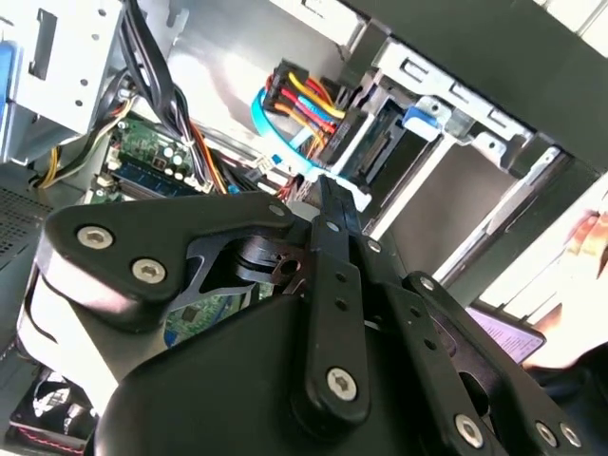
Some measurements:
farther from lens, the spot at pixel <70, 197> or the spot at pixel <446, 122> - the spot at pixel <70, 197>
farther from lens, the spot at pixel <524, 174> or the spot at pixel <156, 145> - the spot at pixel <156, 145>
farther from lens, the spot at pixel <504, 256> or the spot at pixel <43, 277> - the spot at pixel <504, 256>
viewer distance to the spot at pixel <503, 142> - 0.181 m
distance from the spot at pixel <43, 277> to the spot at pixel <524, 174> - 0.191 m
Euclidean distance the spot at pixel <446, 122> to the spot at pixel <70, 197> - 0.332 m
